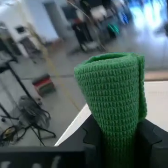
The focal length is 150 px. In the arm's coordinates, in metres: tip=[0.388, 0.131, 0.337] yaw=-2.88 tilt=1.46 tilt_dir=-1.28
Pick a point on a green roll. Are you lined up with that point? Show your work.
Green roll: pixel (113, 100)
Where the gripper would land if lowered vertically: (111, 111)
Offset right in the picture ≈ 0.007 m
Offset up in the picture ≈ -0.029 m (measured in the arm's xy plane; from this camera angle, the point appears above the landing spot)
Picture right, in the arm's axes = (cos(yaw), sin(yaw)) = (cos(-2.88), sin(-2.88)) = (-0.966, -0.259)
Picture up, in the arm's axes = (-sin(yaw), cos(yaw)) = (0.259, -0.966)
Move = offset right · picture right + offset up · picture up = 0.007 · (-0.966, -0.259) + (-0.029) · (0.259, -0.966) = (-0.014, 0.026) m
New position = tip + move = (0.388, 0.131) + (-0.014, 0.026) = (0.374, 0.157) m
Distance to move = √((-0.014)² + 0.026²) = 0.030 m
Lined up (within 0.02 m)? 0.030 ≥ 0.02, so no
